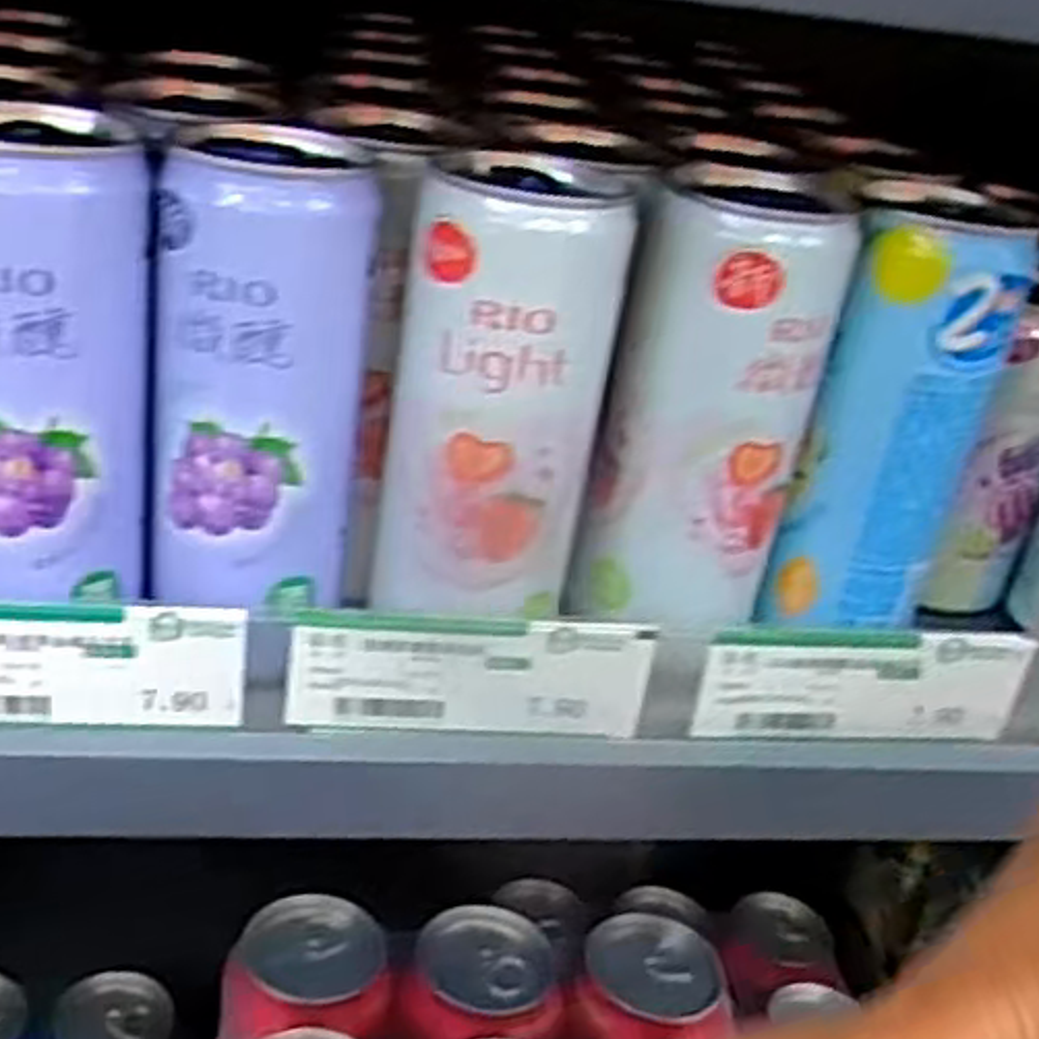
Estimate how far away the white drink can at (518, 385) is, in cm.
35.9
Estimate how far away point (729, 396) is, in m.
0.35
